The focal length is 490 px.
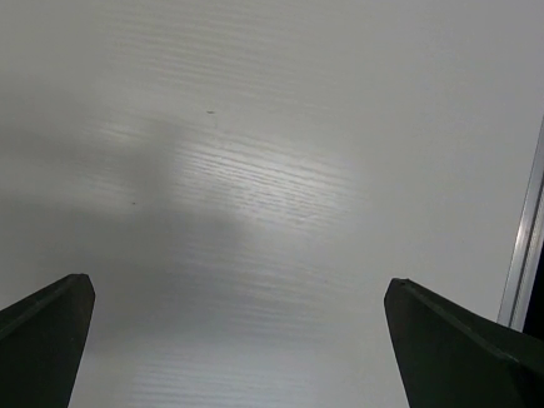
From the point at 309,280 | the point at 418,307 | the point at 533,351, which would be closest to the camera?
the point at 533,351

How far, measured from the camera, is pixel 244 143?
0.884 ft

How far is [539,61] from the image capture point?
1.011 feet

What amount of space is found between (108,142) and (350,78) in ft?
0.451

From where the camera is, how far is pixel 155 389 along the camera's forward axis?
0.269 metres

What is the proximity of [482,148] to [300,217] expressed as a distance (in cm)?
12.0

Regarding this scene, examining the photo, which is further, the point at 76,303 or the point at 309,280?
the point at 309,280

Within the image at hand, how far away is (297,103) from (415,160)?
0.259 feet

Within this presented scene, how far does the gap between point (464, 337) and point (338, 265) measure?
190 millimetres

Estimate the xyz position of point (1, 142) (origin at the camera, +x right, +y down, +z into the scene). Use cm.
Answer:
(-13.6, -3.1, 24.0)

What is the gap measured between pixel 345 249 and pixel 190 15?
0.506 feet

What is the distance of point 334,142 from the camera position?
0.281 m

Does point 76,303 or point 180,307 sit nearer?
point 76,303

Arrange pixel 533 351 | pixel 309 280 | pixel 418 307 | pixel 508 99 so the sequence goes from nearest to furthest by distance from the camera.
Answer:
pixel 533 351 < pixel 418 307 < pixel 309 280 < pixel 508 99

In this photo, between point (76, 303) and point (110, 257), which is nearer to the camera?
point (76, 303)

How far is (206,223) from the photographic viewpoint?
10.56 inches

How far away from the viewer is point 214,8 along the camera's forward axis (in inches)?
10.23

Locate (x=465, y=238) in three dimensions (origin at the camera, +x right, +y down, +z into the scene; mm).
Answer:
(118, 21, 306)

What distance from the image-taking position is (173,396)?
271mm

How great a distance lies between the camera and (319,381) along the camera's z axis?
0.291 meters

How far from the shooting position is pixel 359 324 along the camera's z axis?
294 millimetres

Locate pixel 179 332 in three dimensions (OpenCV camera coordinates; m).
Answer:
(-0.052, 0.071, 0.269)

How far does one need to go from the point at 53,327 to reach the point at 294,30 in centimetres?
20.9
